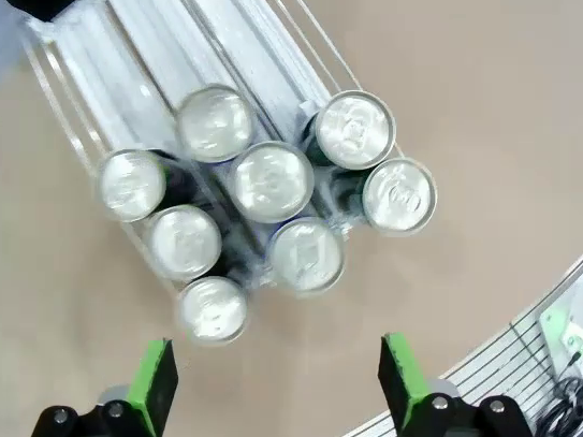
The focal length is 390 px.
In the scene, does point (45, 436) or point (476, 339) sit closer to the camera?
point (45, 436)

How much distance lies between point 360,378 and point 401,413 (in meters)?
0.334

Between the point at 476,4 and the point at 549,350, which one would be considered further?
the point at 549,350

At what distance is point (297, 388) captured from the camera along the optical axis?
0.411 metres

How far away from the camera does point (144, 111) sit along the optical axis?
362 millimetres

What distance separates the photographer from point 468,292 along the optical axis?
414 mm

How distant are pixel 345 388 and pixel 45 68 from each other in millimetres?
504

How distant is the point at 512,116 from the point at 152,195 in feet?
1.309

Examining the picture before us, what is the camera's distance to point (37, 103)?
35.5 cm

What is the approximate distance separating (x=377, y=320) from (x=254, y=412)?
178mm

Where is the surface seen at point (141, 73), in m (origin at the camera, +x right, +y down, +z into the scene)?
(-0.154, -0.150, 0.359)

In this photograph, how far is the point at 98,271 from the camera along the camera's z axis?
381 millimetres

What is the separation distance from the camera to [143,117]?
363 millimetres

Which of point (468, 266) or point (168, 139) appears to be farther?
point (468, 266)

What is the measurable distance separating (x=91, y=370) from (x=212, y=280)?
0.858ft

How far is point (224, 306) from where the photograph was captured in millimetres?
267

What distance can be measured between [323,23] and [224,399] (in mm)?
429

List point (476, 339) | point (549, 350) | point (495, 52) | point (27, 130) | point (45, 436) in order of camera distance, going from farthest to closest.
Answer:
point (549, 350), point (476, 339), point (495, 52), point (27, 130), point (45, 436)

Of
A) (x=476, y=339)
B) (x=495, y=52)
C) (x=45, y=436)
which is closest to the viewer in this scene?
(x=45, y=436)

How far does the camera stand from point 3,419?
389 millimetres

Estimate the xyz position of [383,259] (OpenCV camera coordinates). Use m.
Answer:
(0.098, 0.043, 0.401)

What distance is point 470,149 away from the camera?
15.58 inches

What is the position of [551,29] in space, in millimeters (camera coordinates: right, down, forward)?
(349, -252, 389)
